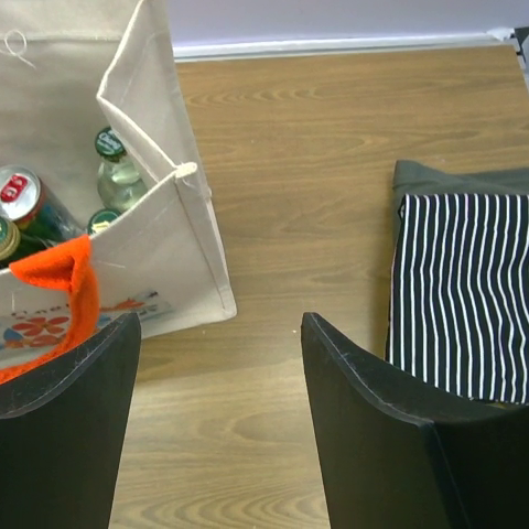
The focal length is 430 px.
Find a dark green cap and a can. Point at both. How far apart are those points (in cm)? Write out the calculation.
Dark green cap: at (109, 148), depth ≈ 31.3 cm
Can: at (11, 193), depth ≈ 34.5 cm
Offset in the image plane ≈ 9.3 cm
Depth offset = 34.5 − 31.3 = 3.2 cm
Total distance = √(offset in the image plane² + depth offset²) = √(9.3² + 3.2²) = 9.8 cm
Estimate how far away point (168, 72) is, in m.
0.293
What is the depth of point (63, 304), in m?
0.243
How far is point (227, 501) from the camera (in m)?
0.384
